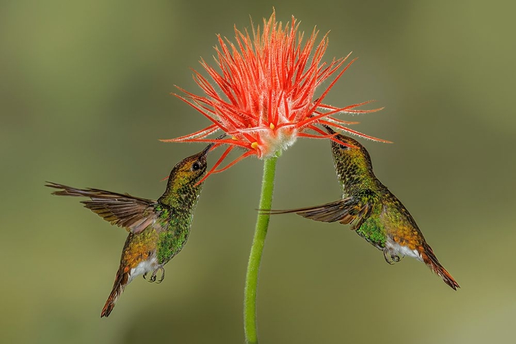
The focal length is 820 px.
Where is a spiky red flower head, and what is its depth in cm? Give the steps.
Location: (267, 92)
Edges: (166, 140), (351, 61)
Apparent span = sqrt((351 - 166)^2 + (140 - 61)^2) = 201 px
Actual span: about 7.7 cm
Distance from the camera = focal length * actual span / apparent span = 820 * 7.7 / 201 = 31.4 cm
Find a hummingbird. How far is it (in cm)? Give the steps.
Location: (372, 209)
Edges: (324, 125), (453, 289)
Apparent span = sqrt((453 - 324)^2 + (289 - 125)^2) = 209 px
Actual span: about 8.3 cm
Distance from the camera = focal length * actual span / apparent span = 820 * 8.3 / 209 = 32.6 cm
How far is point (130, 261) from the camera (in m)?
0.345
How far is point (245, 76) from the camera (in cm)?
31.6
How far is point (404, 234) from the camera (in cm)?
32.9
